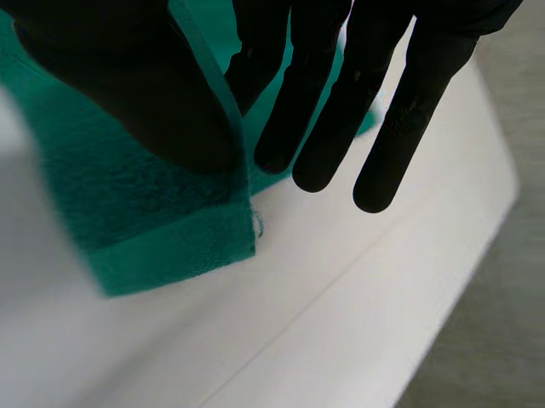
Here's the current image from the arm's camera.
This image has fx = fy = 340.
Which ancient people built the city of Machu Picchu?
The Inca

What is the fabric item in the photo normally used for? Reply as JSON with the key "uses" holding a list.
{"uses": ["wiping surfaces", "drying things"]}

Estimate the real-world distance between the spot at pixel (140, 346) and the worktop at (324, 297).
Best guess: 149mm.

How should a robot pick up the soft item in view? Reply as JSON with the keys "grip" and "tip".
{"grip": "pinch a folded edge or corner", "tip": "lift slowly so it does not slip or bunch up"}

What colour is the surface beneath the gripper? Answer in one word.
White

